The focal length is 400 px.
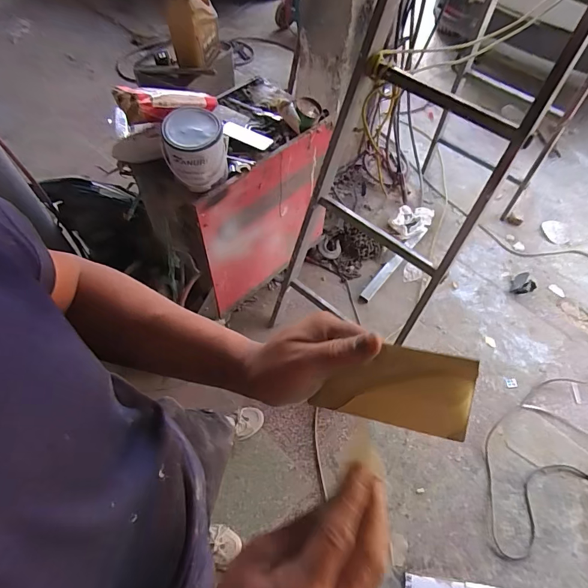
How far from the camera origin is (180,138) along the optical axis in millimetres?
1008

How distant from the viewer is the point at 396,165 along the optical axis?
2.285 m

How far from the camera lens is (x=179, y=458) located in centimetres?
39.5

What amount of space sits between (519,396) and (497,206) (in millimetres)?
1028

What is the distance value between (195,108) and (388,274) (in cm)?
116.4

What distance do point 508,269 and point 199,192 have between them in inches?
60.77

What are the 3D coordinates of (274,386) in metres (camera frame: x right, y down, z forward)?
(-0.016, 0.076, 0.327)

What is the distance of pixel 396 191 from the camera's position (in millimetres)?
2154

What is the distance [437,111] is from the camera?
2.556 m

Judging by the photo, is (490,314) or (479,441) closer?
(479,441)

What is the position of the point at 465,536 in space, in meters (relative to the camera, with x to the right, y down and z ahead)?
(0.575, 0.812, 1.328)

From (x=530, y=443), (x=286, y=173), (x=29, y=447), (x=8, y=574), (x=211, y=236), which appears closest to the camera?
(x=8, y=574)

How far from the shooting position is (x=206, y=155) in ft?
3.316

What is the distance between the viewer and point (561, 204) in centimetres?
217.7

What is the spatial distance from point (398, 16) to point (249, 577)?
1946mm

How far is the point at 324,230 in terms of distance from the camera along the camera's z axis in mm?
1861

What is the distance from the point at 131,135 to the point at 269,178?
41.3 cm

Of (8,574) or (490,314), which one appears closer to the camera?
(8,574)

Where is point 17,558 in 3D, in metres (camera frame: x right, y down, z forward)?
(-0.149, 0.143, 0.213)

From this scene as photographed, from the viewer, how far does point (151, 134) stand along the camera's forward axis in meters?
1.100

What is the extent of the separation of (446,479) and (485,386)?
1.393ft

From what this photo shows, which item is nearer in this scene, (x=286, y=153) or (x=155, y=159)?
(x=155, y=159)

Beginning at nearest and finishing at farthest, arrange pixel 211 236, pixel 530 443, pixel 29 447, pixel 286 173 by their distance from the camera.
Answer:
pixel 29 447
pixel 211 236
pixel 286 173
pixel 530 443
